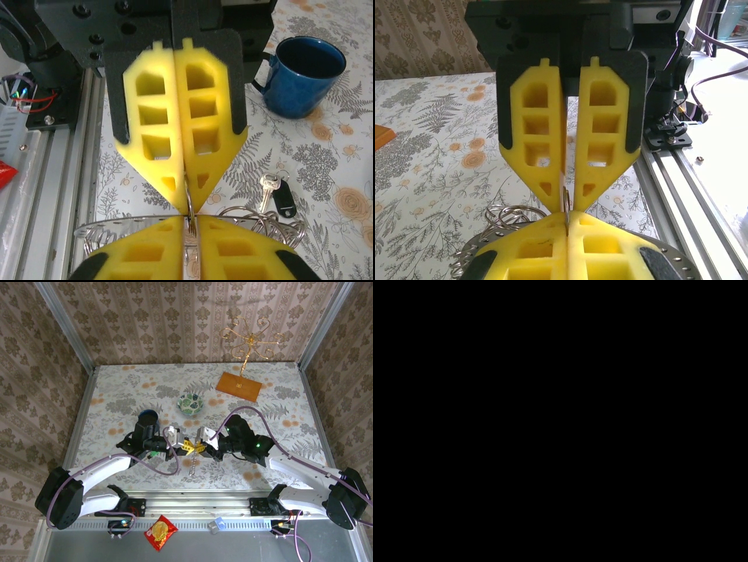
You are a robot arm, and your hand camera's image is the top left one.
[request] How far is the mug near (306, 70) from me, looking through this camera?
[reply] Approximately 0.343 meters
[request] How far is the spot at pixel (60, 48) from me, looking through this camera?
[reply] Approximately 0.319 meters
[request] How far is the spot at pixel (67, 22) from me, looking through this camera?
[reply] Approximately 0.092 meters
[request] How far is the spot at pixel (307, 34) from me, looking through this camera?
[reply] Approximately 0.474 meters
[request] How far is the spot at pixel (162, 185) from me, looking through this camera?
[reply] Approximately 0.085 meters
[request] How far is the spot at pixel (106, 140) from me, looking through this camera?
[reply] Approximately 0.323 meters
